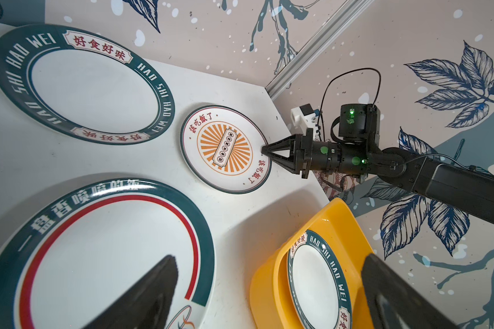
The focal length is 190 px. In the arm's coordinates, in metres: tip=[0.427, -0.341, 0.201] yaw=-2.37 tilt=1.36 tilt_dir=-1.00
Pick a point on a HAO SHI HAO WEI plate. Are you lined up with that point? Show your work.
HAO SHI HAO WEI plate: pixel (77, 81)
Going straight down, the gripper lands at: (137, 321)
Offset right in the image ≈ -0.175 m
Offset up in the image ≈ 0.210 m
Image right, in the arm's axes = (cos(yaw), sin(yaw)) = (cos(-2.37), sin(-2.37)) = (-0.717, -0.697)
Image up, in the arm's axes = (-sin(yaw), cos(yaw)) = (0.697, -0.717)
Move = offset right × image right + offset up × image up = -0.175 × (-0.717, -0.697) + 0.210 × (0.697, -0.717) = (0.272, -0.029) m
Target = tip + move = (0.427, -0.341) + (0.272, -0.029) = (0.699, -0.370) m
Distance to move = √(0.272² + (-0.029)²) = 0.274 m
Lined up (within 0.02 m)? 0.274 ≥ 0.02, so no
